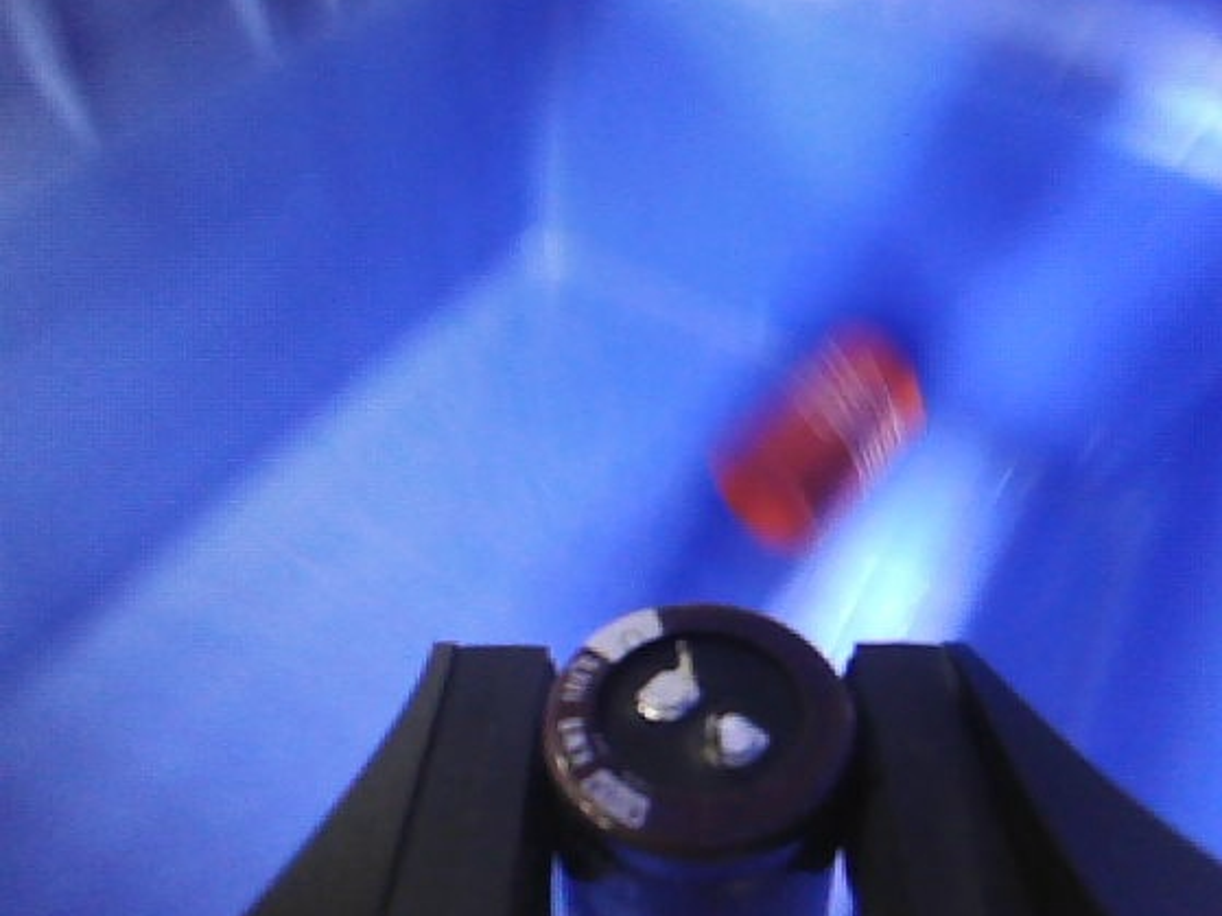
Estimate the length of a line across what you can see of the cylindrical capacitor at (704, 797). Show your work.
Physical span ≈ 2.2 cm
Endpoints: (562, 797), (836, 797)
Span in the image = 836 - 562 = 274 px
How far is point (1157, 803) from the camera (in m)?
0.238
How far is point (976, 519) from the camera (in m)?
0.403
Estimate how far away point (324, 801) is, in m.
0.301
